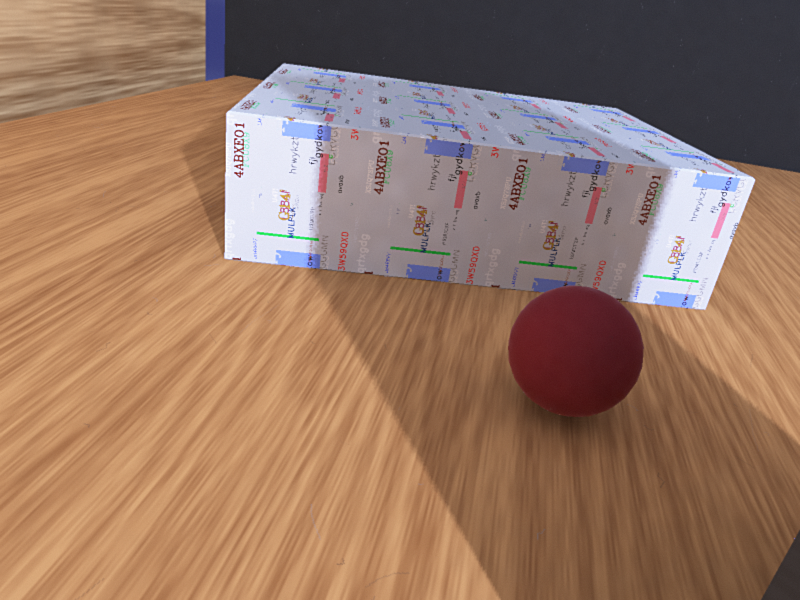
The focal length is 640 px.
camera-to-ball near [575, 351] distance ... 6.9 inches
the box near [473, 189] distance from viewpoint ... 10.2 inches
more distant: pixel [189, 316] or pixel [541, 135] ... Pixel [541, 135]
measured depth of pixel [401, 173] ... 10.0 inches
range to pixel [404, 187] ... 10.1 inches
